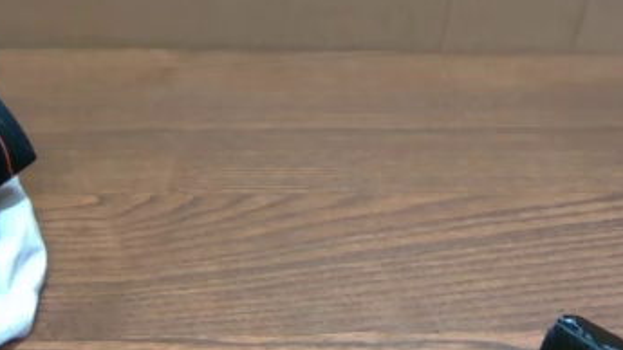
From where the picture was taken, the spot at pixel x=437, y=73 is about fifty-eight centimetres away.
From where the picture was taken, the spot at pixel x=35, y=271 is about thirty-one centimetres away.
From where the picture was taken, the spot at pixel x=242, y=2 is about fifty-eight centimetres away.
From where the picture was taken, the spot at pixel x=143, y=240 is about thirty-six centimetres away.
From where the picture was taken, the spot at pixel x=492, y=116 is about fifty-two centimetres away.
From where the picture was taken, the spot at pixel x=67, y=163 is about forty-two centimetres away.
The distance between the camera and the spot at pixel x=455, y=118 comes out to fifty-one centimetres.
